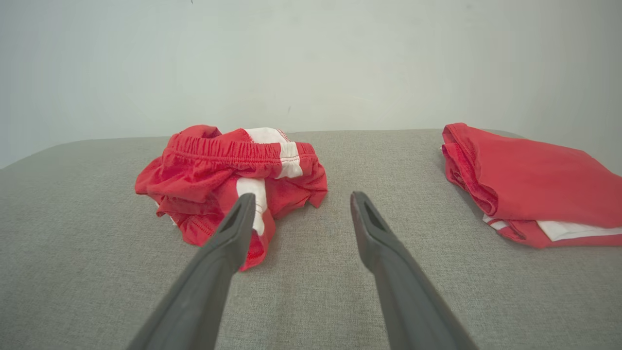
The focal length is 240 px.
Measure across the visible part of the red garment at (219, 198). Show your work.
Real span ≈ 14.0 cm
Edges: (183, 237), (281, 132)
Span in the image = √((281 - 183)² + (237 - 132)²) = 144 px
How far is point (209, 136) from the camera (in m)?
0.235
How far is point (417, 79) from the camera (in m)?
0.541
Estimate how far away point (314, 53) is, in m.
0.534
